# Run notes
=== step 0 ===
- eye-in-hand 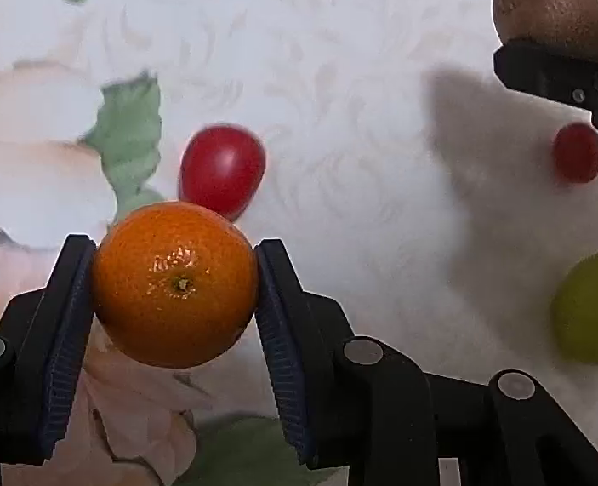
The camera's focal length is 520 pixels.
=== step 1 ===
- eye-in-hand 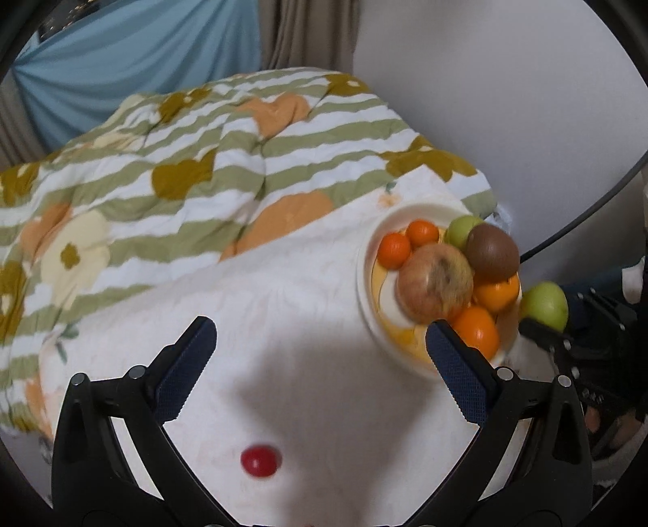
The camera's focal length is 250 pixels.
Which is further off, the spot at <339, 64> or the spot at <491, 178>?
spot at <339, 64>
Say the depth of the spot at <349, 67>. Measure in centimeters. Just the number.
103
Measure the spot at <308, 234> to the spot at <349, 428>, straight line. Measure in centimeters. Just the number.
21
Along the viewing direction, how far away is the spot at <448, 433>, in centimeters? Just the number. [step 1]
17
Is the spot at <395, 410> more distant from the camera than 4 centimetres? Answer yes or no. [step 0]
yes
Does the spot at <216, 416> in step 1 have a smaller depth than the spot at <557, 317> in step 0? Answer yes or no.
yes
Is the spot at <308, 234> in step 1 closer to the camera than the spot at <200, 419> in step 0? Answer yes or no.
no
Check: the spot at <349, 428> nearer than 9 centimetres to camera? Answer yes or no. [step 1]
no
